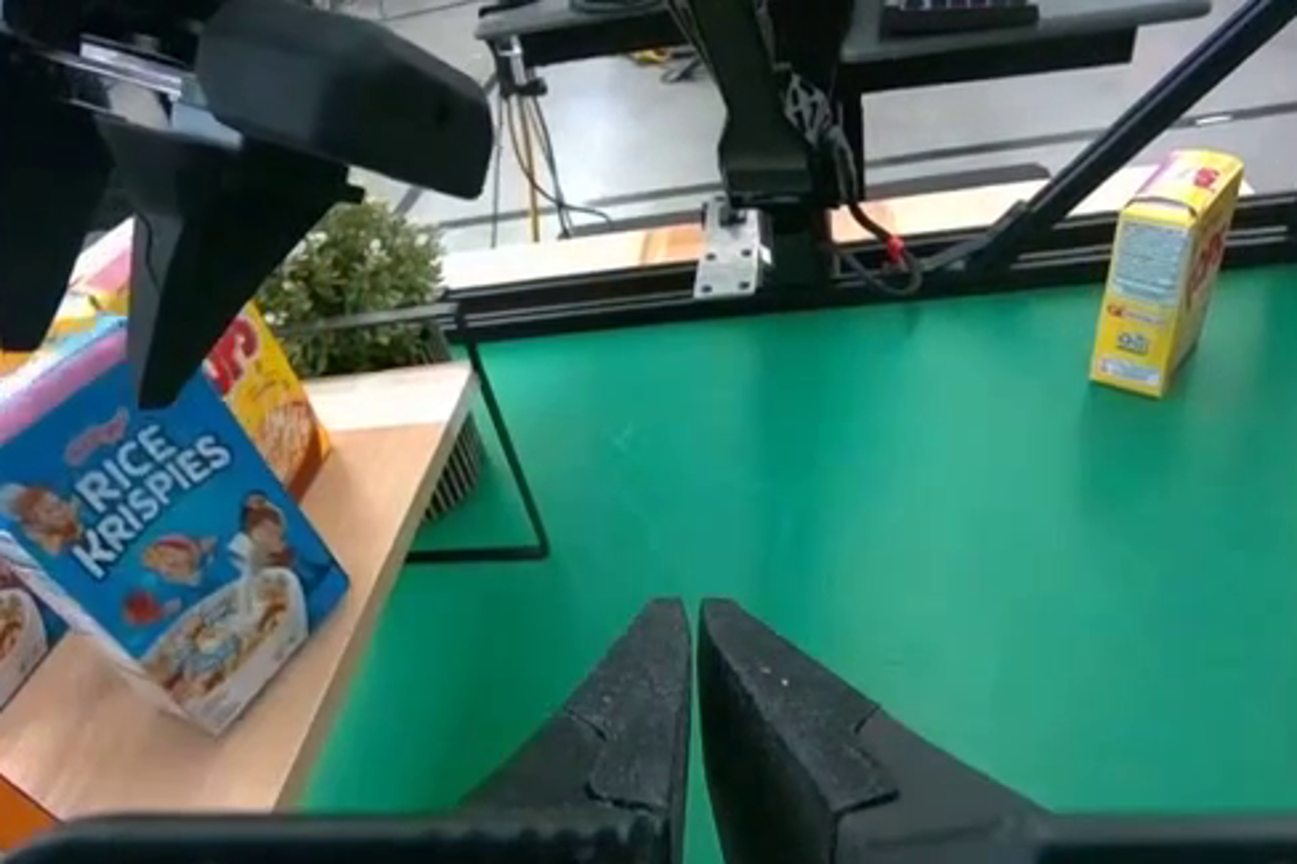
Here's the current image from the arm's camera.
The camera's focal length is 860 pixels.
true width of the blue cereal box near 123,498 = 7.6 centimetres.
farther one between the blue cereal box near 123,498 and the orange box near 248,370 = The orange box.
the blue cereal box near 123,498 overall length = 12.7 centimetres.
